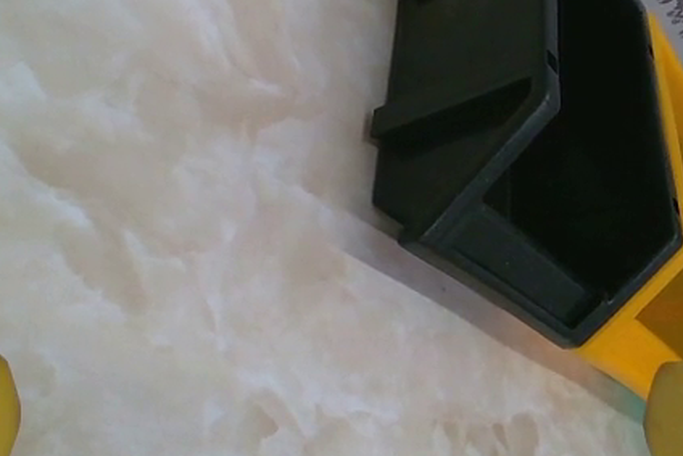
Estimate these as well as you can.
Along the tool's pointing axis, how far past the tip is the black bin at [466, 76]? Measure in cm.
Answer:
15.0 cm
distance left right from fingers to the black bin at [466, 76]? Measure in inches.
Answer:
right by 1.9 in
